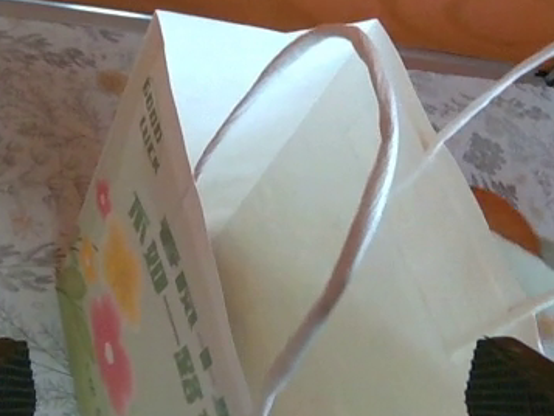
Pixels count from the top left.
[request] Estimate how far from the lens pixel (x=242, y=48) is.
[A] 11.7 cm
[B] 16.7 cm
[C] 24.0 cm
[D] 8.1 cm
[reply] C
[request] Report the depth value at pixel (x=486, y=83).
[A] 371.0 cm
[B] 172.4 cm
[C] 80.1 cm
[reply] C
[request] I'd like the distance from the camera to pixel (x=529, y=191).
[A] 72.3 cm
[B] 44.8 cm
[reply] A
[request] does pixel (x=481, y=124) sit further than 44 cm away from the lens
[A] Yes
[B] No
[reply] A
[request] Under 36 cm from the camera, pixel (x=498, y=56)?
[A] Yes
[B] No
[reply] B
